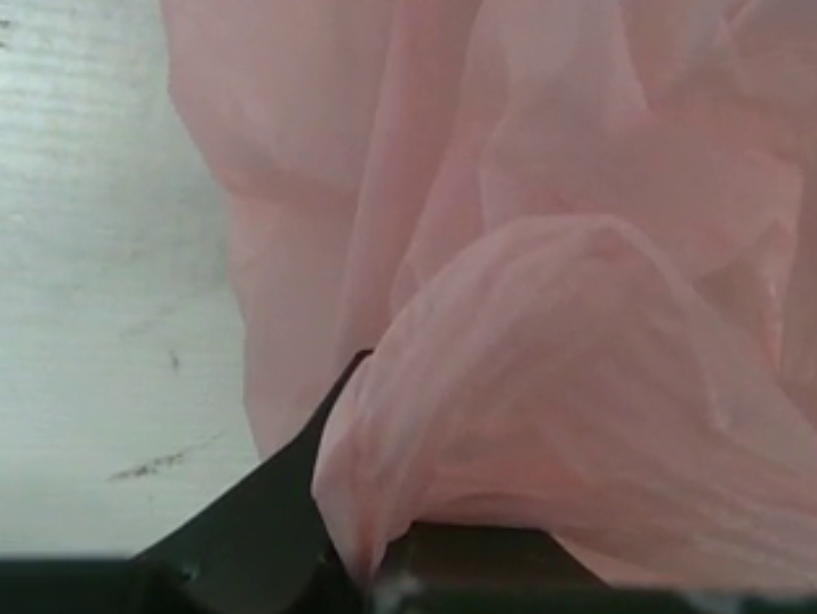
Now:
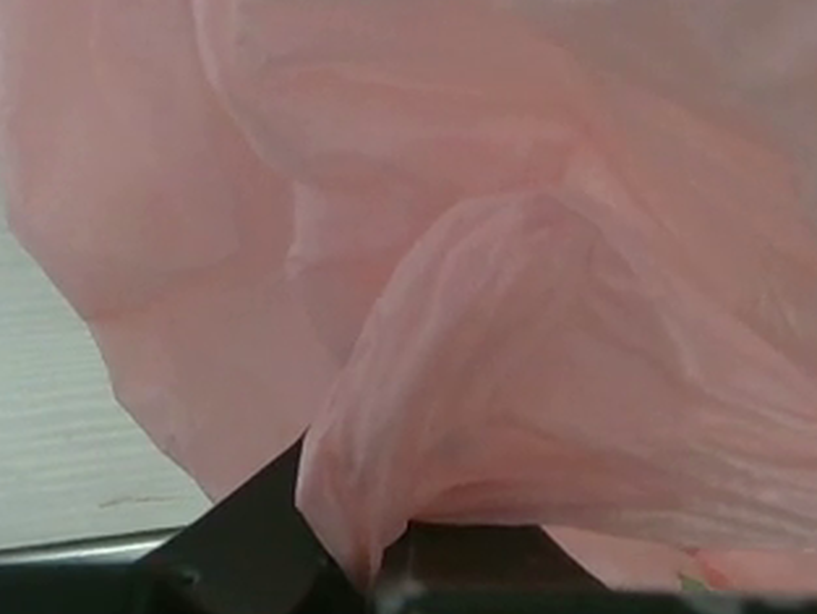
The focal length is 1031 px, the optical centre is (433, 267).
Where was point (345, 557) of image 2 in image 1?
on the gripper
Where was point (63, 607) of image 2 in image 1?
on the gripper
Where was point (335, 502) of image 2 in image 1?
on the gripper
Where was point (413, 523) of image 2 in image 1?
on the gripper
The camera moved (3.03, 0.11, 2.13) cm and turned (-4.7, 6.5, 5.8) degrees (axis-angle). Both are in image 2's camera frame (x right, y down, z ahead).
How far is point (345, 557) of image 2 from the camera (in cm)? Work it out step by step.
In image 1: it moves with the camera, so can't triangulate
Depth ≈ 8.1 cm
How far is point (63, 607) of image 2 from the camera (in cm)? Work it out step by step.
In image 1: it moves with the camera, so can't triangulate
Depth ≈ 3.4 cm
